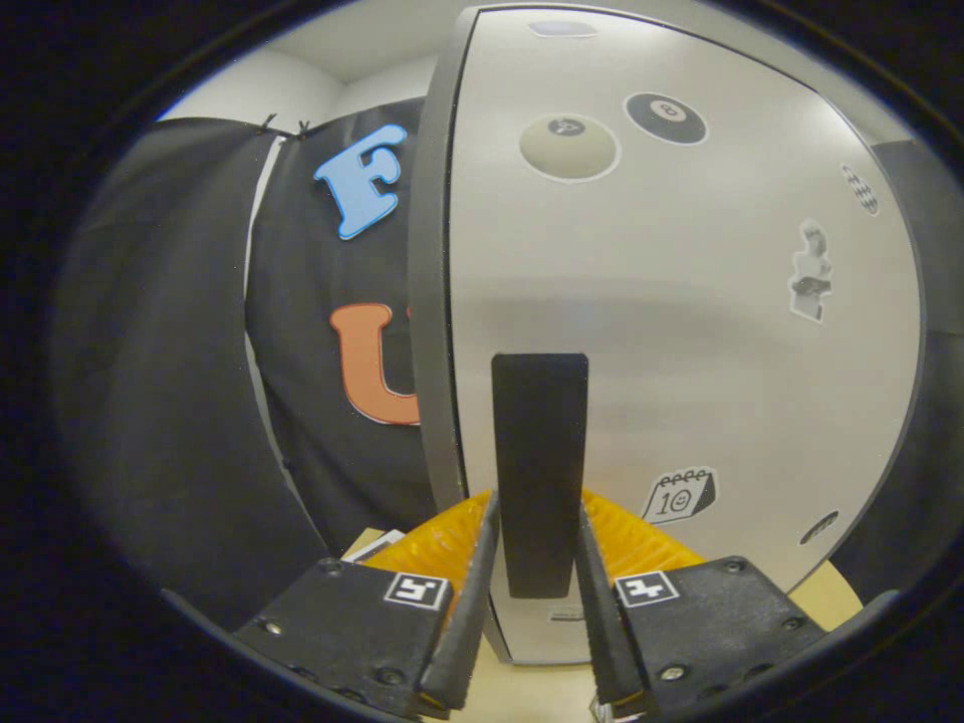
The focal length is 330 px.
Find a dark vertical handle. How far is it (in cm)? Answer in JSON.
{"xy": [538, 380], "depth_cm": 10.5}
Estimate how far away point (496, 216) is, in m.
0.125
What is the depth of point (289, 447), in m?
0.715
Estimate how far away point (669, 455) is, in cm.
14.3
